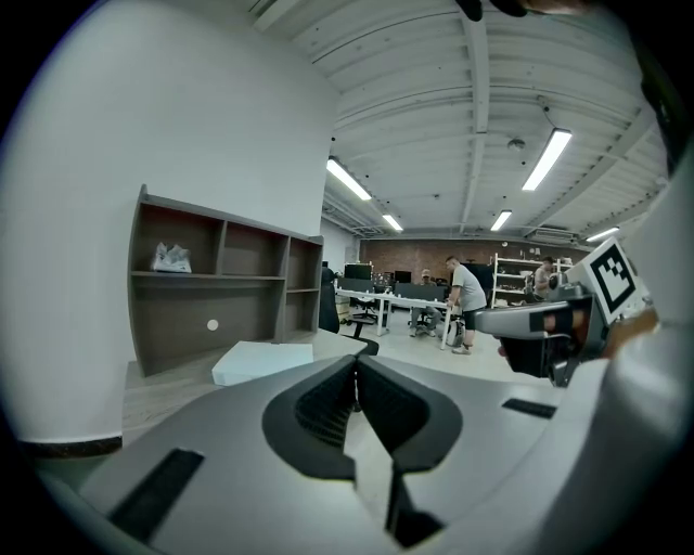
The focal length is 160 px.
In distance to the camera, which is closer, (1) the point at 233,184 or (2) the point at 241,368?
(2) the point at 241,368

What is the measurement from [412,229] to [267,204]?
4.95 metres

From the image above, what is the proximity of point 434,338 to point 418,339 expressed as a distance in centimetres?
37.8

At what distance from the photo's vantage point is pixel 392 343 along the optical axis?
2.65 metres

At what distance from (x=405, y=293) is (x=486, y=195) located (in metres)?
2.70

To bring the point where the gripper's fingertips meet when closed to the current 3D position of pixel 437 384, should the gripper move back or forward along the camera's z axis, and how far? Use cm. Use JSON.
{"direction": "back", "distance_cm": 5.2}

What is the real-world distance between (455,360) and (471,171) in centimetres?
284.8

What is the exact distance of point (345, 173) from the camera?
6.728 feet

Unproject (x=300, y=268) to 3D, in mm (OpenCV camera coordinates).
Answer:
(-312, -55, 1022)

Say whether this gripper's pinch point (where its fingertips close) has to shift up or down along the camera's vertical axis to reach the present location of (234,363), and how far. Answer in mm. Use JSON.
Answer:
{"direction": "down", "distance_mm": 236}

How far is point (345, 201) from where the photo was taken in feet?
12.63

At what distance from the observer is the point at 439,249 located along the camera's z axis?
15.692ft

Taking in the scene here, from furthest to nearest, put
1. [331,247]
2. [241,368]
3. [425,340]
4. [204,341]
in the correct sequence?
1. [331,247]
2. [425,340]
3. [204,341]
4. [241,368]

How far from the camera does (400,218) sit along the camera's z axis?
4.56 meters

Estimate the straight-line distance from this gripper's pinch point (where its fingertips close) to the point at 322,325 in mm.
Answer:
1455

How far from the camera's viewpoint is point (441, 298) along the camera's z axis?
93.50 inches

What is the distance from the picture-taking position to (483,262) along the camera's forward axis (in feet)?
14.09

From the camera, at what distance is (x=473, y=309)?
2207 mm

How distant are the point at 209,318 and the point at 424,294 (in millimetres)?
2687

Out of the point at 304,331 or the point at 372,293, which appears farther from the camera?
the point at 372,293

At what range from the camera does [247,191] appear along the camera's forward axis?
2.190 ft

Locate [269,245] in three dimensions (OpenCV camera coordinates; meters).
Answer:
(-0.429, -0.168, 0.817)

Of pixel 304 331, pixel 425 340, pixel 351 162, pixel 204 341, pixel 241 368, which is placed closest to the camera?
pixel 241 368

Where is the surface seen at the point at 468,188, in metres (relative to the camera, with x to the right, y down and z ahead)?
(2.097, -1.568, 2.299)

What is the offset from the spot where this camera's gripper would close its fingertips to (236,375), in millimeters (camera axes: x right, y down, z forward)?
(-349, 246, 284)

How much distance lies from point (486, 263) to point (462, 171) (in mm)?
3475
